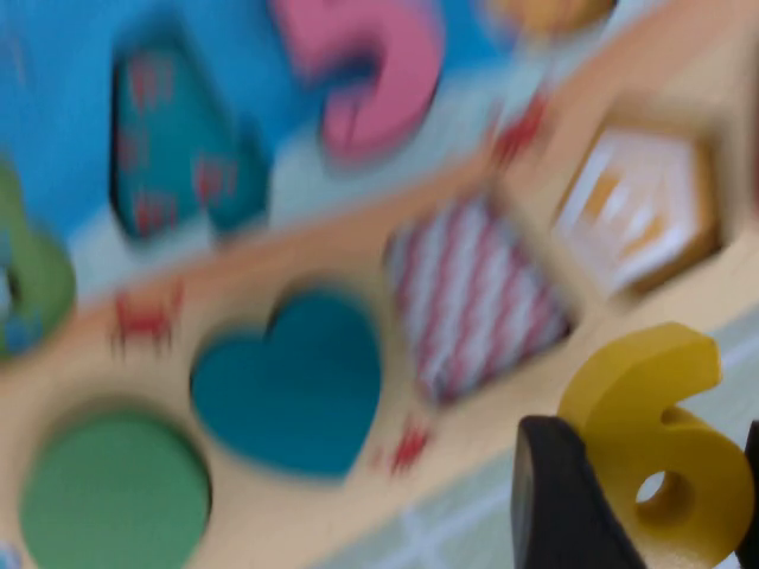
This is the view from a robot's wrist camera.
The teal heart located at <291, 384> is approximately 0.04 m in width.
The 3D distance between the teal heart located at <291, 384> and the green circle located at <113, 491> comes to 0.04 m.
